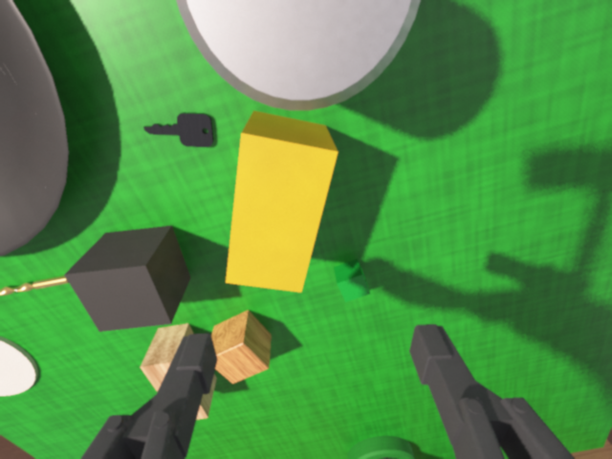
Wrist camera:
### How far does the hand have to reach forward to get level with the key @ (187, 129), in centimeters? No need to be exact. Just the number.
12

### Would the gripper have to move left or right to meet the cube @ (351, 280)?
right

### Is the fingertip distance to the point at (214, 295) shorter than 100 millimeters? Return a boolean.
false

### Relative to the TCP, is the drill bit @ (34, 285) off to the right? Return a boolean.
false

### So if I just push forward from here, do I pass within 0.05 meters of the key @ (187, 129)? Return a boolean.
false

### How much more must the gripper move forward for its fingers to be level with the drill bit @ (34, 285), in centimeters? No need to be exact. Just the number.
12

